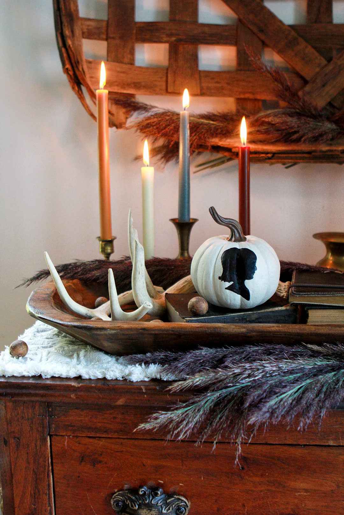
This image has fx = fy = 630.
Question: How far back from the lens is the orange taper candle located at column 103, row 157 in cm? Reply in plain English.
Answer: Close to 109.1 cm.

Question: So how far is the red taper candle located at column 244, row 181 from the blue-gray taper candle located at column 184, row 169 in cm? Reply in plain English.
Answer: Approximately 10.2 cm.

Question: Does the red taper candle located at column 244, row 181 fall at a range of less than 190 cm from the camera? Write 1 for yes and 0 for no.
Answer: 1

Question: the depth at the shed antler located at column 138, row 292 in cm? Reply in plain English.
Answer: Its depth is about 85.9 cm.

